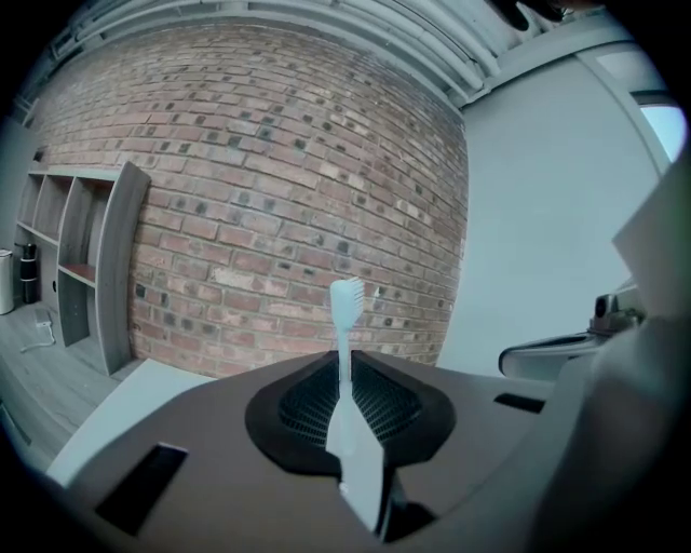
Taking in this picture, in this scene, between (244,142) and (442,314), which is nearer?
(244,142)

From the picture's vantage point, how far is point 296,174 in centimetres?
45.1

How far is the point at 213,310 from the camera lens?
1.307 feet

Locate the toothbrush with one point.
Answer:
(347,356)

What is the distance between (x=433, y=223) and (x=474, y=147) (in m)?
0.789

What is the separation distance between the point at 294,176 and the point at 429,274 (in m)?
0.668

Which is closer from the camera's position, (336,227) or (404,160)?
(336,227)

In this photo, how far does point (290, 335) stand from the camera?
492 millimetres

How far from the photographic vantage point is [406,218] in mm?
621

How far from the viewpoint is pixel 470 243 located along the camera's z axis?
0.776 m

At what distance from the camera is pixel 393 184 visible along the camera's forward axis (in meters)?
0.586

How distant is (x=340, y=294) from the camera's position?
0.307ft

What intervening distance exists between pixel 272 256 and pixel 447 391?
1.594ft

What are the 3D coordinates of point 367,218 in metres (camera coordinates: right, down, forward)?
(0.080, -0.201, 0.555)

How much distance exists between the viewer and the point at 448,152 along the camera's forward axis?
2.353ft

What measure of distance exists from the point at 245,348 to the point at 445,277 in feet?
2.941

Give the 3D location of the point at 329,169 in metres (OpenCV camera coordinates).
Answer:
(-0.050, -0.356, 0.488)

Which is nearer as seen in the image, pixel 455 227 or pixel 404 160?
pixel 404 160
